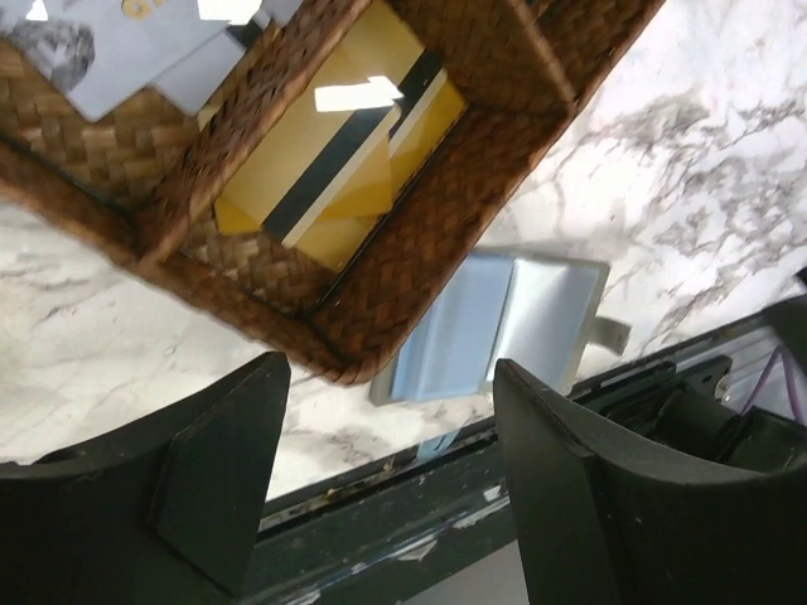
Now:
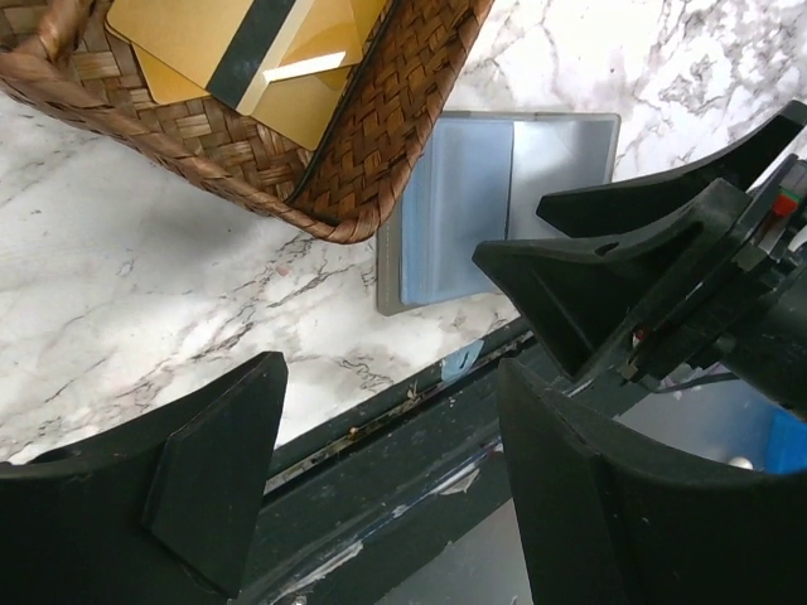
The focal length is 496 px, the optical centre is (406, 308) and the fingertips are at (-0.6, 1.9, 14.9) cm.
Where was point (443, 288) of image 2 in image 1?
[429, 390]
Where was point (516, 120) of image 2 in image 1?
[516, 258]
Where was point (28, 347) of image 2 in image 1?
[81, 404]
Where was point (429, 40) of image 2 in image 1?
[444, 221]
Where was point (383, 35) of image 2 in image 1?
[412, 190]
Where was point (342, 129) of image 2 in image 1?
[365, 261]
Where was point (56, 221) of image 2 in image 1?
[124, 311]
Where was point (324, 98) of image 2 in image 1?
[355, 232]
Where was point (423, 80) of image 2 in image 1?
[432, 256]
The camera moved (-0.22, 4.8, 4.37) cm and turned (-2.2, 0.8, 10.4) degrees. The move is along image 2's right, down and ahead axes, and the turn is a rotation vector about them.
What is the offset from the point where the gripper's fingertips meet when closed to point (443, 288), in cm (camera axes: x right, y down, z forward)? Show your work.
Same point in image 1: (429, 390)
Lens distortion: small
Without the rotation = (429, 390) rotated by (2.2, -0.8, -10.4) degrees = (435, 366)
Shift in y = 366 - 288 = 78 px
Pixels from centre = 366 - 308 = 58 px
Depth = (focal length * move down - pixels from centre * move ahead) / shift = (496 * 4.8 - 58 * 4.37) / 78 = (2380.8 - 253.46) / 78 = 2127.34 / 78 = 27.3 cm
Right of the camera = (x - centre x) * depth / focal length = (443 - 406) * 27.3 / 496 = 2.0 cm
Down from the camera = (y - centre y) * depth / focal length = (288 - 308) * 27.3 / 496 = -1.1 cm
From the fingertips = (right, down, depth) - fingertips = (2.0, -1.1, 27.3) - (-0.6, 1.9, 14.9) = (2.6, -3.0, 12.4) cm
Between the fingers? no
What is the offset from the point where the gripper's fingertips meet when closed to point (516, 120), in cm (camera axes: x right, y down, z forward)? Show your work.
Same point in image 1: (516, 258)
Lens distortion: small
Without the rotation = (516, 258) rotated by (2.2, -0.8, -10.4) degrees = (497, 220)
Shift in y = 220 - 120 = 100 px
Pixels from centre = 220 - 308 = -88 px
Depth = (focal length * move down - pixels from centre * move ahead) / shift = (496 * 4.8 - (-88) * 4.37) / 100 = (2380.8 - (-384.56)) / 100 = 2765.36 / 100 = 27.7 cm
Right of the camera = (x - centre x) * depth / focal length = (516 - 406) * 27.7 / 496 = 6.1 cm
Down from the camera = (y - centre y) * depth / focal length = (120 - 308) * 27.7 / 496 = -10.5 cm
From the fingertips = (right, down, depth) - fingertips = (6.1, -10.5, 27.7) - (-0.6, 1.9, 14.9) = (6.7, -12.4, 12.8) cm
Between the fingers? no
